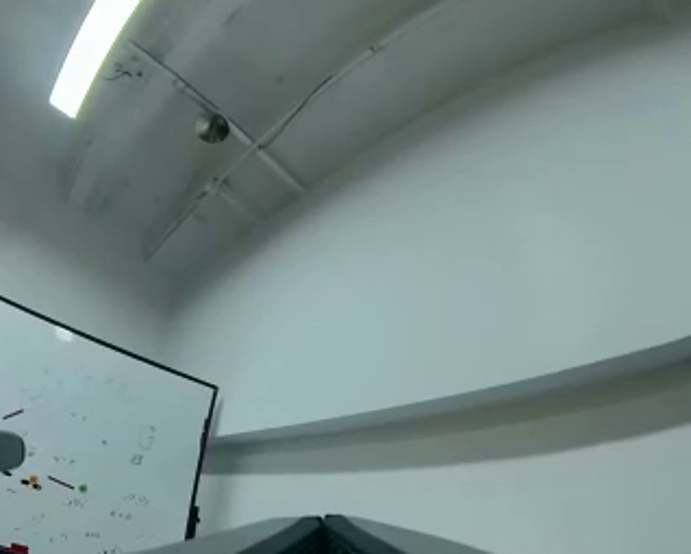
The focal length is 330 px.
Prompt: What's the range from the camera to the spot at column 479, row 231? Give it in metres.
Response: approximately 1.036 m

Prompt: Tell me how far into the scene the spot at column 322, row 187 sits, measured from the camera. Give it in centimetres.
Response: approximately 199.3 cm

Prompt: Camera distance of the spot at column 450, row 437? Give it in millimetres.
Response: approximately 840 mm

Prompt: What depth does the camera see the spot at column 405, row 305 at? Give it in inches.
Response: approximately 41.3 in

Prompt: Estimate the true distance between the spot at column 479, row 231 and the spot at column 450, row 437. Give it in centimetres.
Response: approximately 64.3 cm

